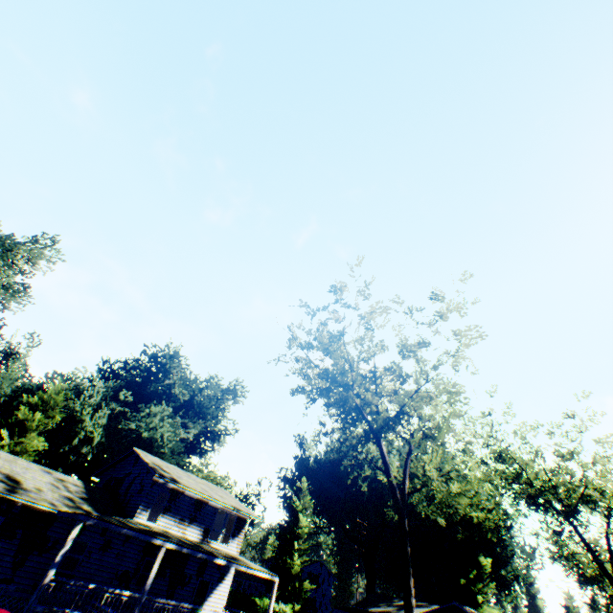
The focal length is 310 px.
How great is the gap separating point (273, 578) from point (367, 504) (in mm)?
40999

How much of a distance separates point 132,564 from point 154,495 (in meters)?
3.93

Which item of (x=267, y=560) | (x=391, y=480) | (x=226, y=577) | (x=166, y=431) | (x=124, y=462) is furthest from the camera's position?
(x=267, y=560)

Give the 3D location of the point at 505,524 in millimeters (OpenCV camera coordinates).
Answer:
(39980, 43834, 61656)

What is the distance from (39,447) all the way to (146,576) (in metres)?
19.9

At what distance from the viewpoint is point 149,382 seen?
44.8m

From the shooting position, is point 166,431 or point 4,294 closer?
point 166,431

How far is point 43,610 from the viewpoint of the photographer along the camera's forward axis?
44.1ft

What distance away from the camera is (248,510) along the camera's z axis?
2828 centimetres

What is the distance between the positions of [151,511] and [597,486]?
45.9 m

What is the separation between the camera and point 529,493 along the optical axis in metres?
35.3

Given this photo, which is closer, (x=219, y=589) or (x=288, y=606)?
(x=219, y=589)

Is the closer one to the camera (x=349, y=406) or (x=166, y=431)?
(x=349, y=406)

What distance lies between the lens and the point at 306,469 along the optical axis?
71.6 meters

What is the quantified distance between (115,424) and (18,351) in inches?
2493

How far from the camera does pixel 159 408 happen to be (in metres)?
36.2

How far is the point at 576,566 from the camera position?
149 ft

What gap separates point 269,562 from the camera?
62562mm

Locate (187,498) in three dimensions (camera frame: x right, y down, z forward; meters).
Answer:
(-9.50, 15.29, 24.41)

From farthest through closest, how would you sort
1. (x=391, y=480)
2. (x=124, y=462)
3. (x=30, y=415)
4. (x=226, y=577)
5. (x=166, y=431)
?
1. (x=166, y=431)
2. (x=30, y=415)
3. (x=124, y=462)
4. (x=226, y=577)
5. (x=391, y=480)

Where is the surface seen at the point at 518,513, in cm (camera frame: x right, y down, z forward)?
(3067, 2998, 4431)

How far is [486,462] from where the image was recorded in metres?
39.6

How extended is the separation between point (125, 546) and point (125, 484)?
18.2 ft
